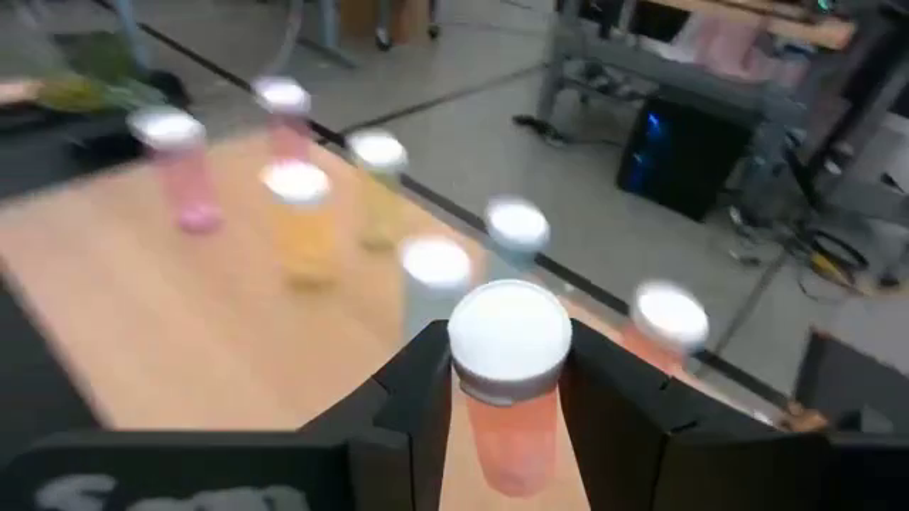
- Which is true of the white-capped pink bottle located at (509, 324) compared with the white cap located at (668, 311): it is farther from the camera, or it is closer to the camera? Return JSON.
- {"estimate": "closer"}
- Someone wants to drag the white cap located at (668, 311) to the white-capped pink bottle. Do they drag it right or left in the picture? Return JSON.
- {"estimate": "left"}
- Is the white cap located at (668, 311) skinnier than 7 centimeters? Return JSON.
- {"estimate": true}
